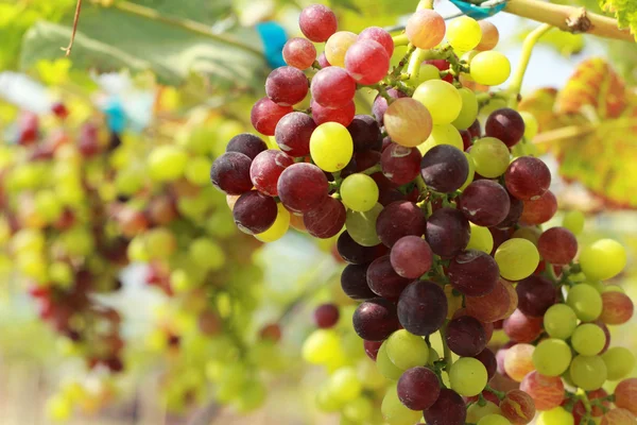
Q1. What distance is the yellow-green grape at (603, 259) from the camera at? Give it in cm. Answer in JSON.
A1. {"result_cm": 44.0}

Q2. For this photo, is the vine stem at (524, 62) or the purple grape at (423, 307) closer to the camera? Answer in JSON.
A2. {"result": "purple grape"}

Q3. Let me know the depth of the green grape at (331, 147). Give it in cm. Answer in JSON.
A3. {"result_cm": 37.4}

Q4. Range to the spot at pixel (320, 227)? Give it in cm. Answer in JSON.
A4. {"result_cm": 38.9}

Q5. Using depth, how far is the vine stem at (524, 62) from the green grape at (331, 147)? Give it in cm. Answer in JSON.
A5. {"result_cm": 13.5}

Q6. How far from the camera would you say the spot at pixel (95, 53) is? Give it in cm. Answer in JSON.
A6. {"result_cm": 62.3}

Q7. Identify the one closer to the camera: the spot at pixel (40, 52) or the spot at pixel (254, 217). Answer in JSON.
A7. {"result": "spot at pixel (254, 217)"}

Q8. Measure the spot at pixel (40, 52) to the purple grape at (423, 307), straight line. Give it in cm. Answer in JSON.
A8. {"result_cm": 32.2}

